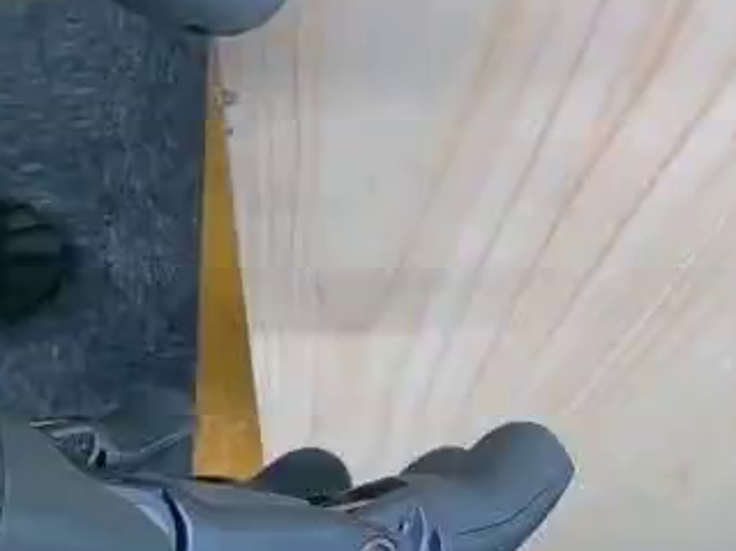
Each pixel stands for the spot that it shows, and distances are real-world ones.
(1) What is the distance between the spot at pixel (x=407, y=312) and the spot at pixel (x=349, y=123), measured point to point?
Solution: 9.1 centimeters.
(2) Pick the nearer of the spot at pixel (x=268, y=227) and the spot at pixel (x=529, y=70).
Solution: The spot at pixel (x=529, y=70).
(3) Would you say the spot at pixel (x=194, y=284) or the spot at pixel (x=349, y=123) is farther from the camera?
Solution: The spot at pixel (x=194, y=284).
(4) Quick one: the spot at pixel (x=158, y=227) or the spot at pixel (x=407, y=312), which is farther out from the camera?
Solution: The spot at pixel (x=158, y=227).
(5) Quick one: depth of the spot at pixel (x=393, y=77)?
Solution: 16.0 centimeters.
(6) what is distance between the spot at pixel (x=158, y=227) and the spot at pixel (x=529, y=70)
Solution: 64.6 centimeters.
